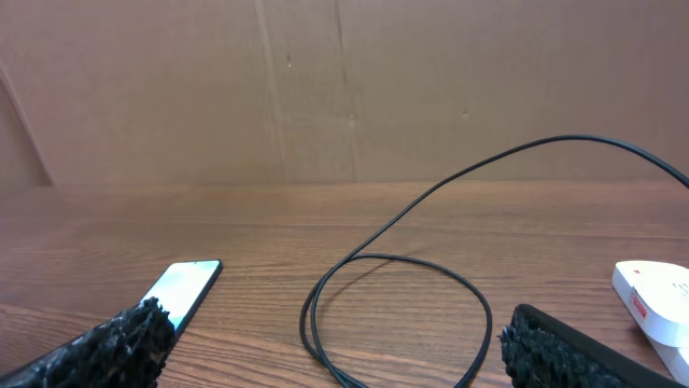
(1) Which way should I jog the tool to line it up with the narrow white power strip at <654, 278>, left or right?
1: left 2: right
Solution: 2
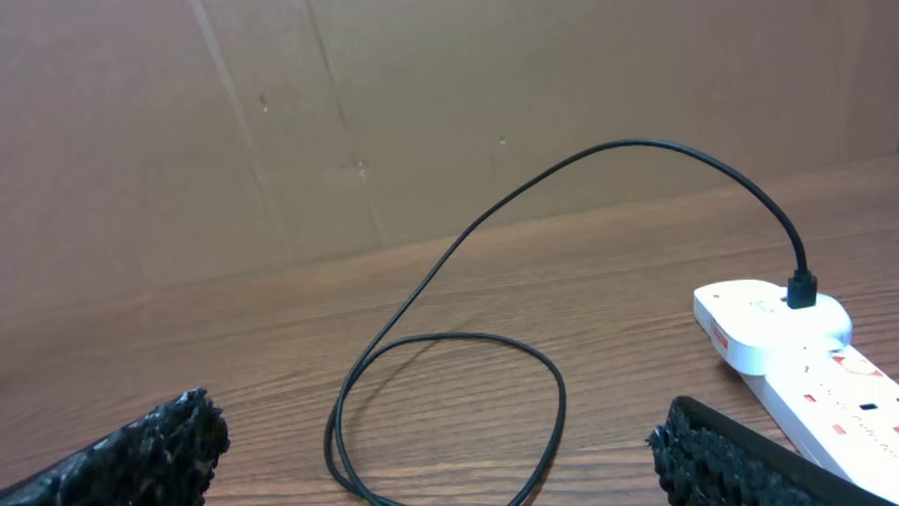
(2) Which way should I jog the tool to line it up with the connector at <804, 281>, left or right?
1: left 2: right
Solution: 2
